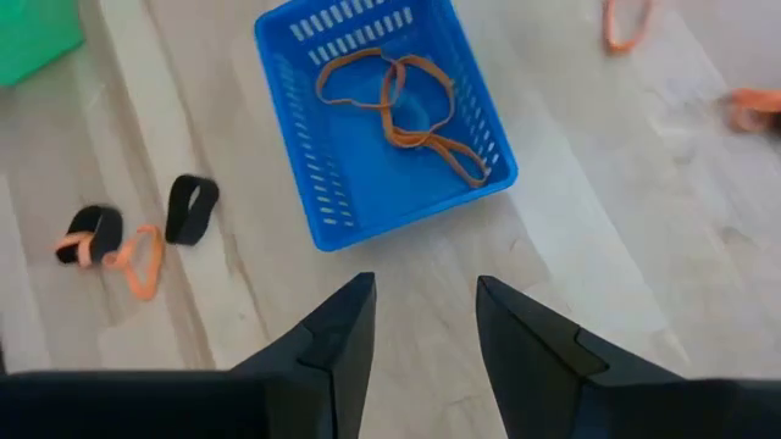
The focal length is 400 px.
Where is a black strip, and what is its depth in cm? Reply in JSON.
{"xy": [188, 217], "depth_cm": 28.3}
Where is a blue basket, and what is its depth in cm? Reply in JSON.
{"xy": [375, 187], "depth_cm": 26.9}
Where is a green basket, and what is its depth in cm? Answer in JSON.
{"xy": [39, 22], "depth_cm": 31.0}
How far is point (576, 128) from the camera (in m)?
0.247
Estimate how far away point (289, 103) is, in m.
0.240
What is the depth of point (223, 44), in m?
0.313
